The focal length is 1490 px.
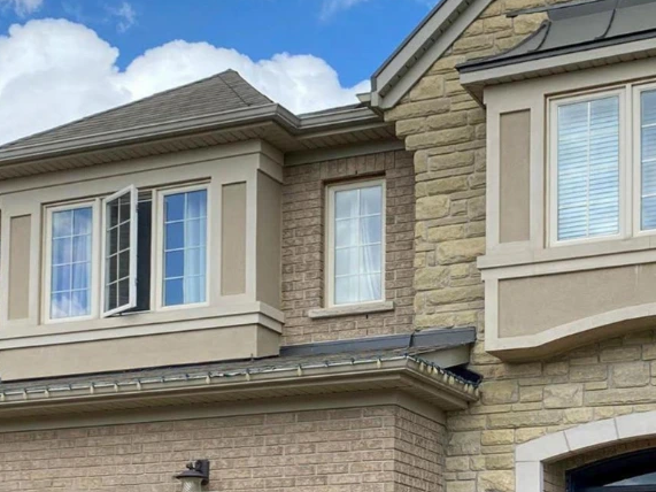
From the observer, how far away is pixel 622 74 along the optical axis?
12438mm

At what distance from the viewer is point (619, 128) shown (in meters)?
12.4

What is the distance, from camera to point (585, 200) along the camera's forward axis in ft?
41.2

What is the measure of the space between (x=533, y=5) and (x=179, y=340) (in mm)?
4717

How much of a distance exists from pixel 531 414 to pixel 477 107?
2.88 m

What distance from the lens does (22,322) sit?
15.7 m

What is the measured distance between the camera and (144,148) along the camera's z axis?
50.0 feet

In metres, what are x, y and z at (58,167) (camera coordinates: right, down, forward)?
(-2.79, -0.81, 15.76)

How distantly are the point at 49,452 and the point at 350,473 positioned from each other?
312 cm

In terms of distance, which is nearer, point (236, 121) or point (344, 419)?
point (344, 419)

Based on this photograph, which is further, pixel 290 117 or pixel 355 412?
pixel 290 117

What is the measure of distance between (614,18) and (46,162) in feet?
20.3

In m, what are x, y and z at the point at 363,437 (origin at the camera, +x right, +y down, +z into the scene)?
(0.29, 1.56, 12.15)

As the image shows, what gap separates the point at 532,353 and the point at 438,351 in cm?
83

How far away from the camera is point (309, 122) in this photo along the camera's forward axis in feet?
48.0

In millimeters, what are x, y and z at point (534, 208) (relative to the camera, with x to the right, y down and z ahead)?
(1758, -319, 12628)

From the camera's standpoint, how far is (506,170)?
12871mm

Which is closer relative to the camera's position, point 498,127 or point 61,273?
point 498,127

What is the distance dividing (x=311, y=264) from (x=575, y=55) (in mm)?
3692

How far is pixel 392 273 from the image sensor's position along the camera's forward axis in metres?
14.3

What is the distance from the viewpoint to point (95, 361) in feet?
49.8
